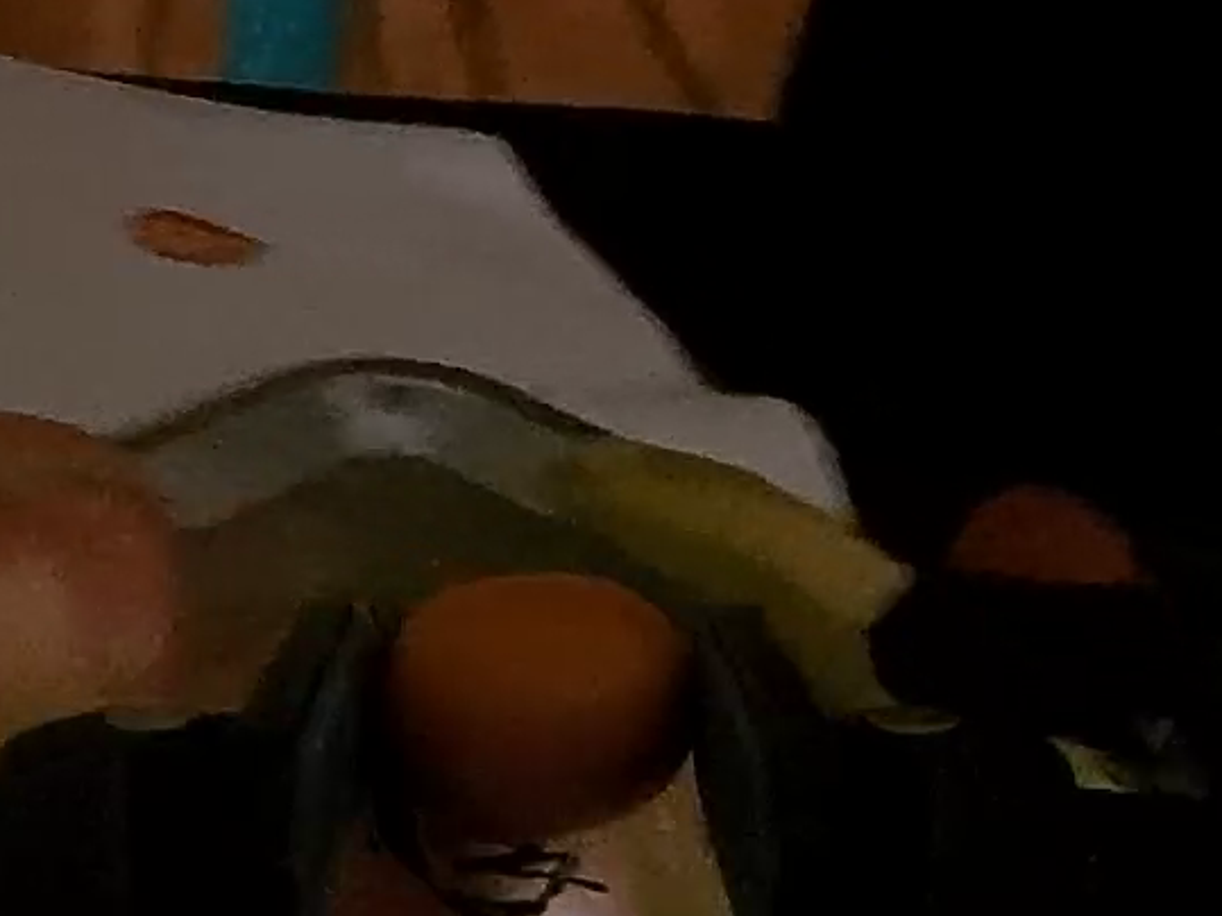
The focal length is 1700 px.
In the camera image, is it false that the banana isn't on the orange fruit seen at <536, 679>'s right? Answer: yes
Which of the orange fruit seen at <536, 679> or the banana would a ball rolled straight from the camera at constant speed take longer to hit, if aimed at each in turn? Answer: the banana
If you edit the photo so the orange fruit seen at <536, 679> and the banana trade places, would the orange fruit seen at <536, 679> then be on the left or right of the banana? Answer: right
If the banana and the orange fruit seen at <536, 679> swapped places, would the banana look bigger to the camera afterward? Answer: yes
